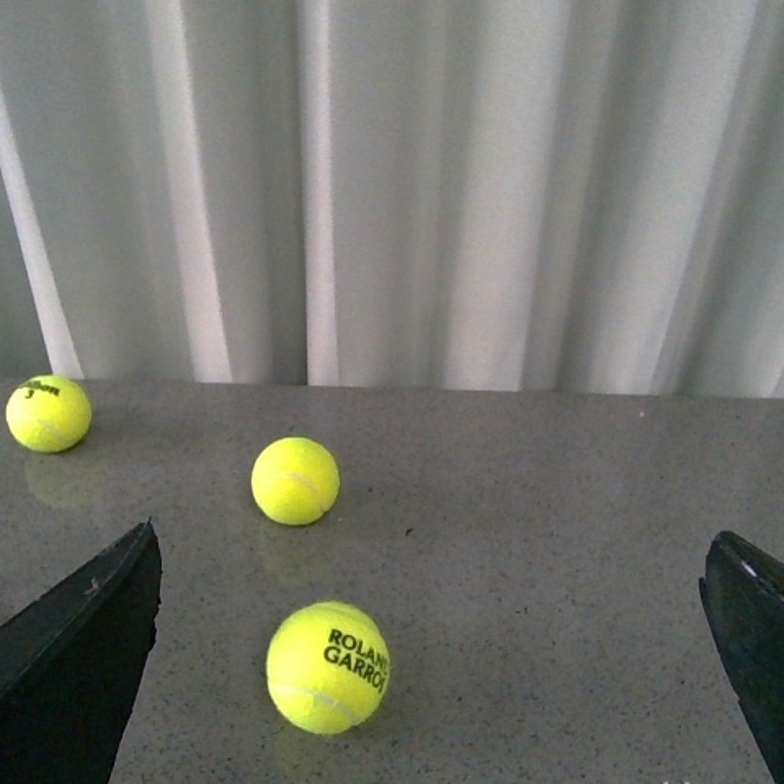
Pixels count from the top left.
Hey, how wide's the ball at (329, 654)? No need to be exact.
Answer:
65 mm
